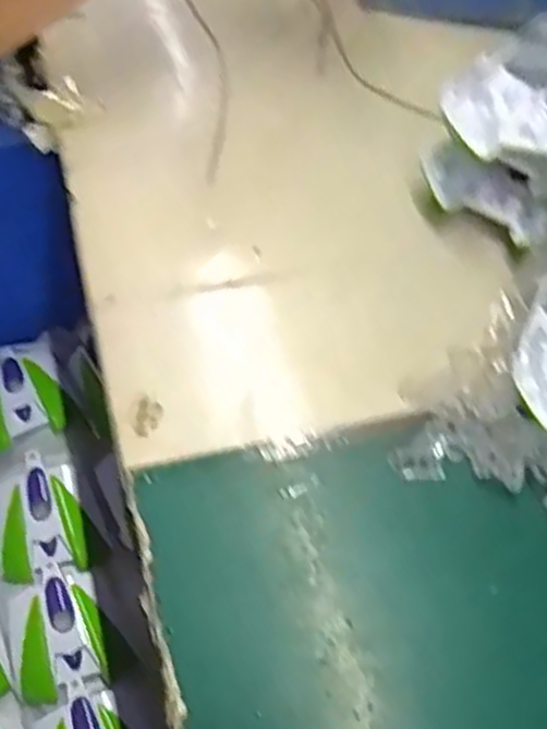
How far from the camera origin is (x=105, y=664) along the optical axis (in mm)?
602

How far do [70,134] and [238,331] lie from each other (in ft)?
0.599

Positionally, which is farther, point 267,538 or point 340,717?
point 267,538

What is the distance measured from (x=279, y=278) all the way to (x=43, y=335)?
1.160ft

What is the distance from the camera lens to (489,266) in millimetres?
498

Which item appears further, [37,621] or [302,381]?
[37,621]

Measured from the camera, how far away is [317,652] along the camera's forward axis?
37.6 cm

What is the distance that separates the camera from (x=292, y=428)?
443 millimetres

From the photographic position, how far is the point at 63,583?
2.071ft

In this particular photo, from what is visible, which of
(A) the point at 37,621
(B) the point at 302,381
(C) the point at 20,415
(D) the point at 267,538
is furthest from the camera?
(C) the point at 20,415

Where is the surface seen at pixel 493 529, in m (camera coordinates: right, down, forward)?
(0.112, 0.085, 0.417)

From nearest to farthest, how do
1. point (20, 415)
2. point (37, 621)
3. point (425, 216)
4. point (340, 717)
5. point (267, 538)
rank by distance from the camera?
point (340, 717)
point (267, 538)
point (425, 216)
point (37, 621)
point (20, 415)

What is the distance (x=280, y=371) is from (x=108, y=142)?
200mm

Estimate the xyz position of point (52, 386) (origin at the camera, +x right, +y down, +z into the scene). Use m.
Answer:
(-0.196, 0.021, 0.729)

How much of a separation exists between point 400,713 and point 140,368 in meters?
0.226

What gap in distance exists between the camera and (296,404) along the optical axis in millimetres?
452

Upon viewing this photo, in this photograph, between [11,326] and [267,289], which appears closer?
[267,289]

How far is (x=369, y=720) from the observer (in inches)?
14.21

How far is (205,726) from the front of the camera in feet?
1.172

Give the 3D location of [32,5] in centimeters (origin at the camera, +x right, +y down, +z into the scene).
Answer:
(-13.5, -19.4, 49.2)

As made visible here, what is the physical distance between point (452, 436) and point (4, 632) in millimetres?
400

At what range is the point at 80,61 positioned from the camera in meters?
0.581
